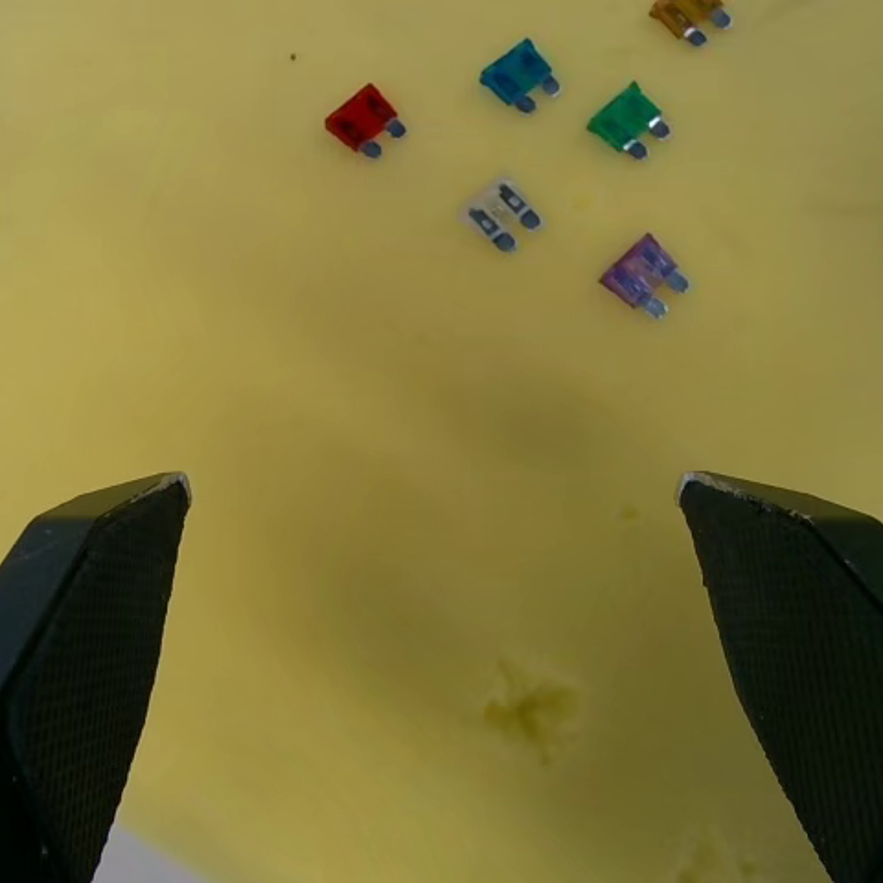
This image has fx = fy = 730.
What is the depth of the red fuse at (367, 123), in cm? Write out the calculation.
True span ~ 1.9 cm
Endpoints: (343, 144), (391, 103)
Span in the image = sqrt((391 - 343)**2 + (144 - 103)**2) = 63 px
Distance from the camera = focal length * true span / span in the image = 730 * 1.9 / 63 = 22.0 cm
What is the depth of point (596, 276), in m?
0.196
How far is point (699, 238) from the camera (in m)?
0.196
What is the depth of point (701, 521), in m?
0.096
